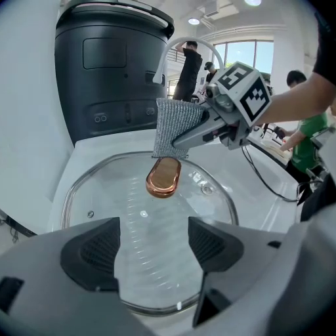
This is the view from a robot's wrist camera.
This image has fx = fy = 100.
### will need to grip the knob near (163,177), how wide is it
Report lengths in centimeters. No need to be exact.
4 cm

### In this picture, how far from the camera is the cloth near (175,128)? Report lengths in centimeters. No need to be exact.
18 cm

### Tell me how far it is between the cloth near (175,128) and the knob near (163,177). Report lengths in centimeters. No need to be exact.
11 cm

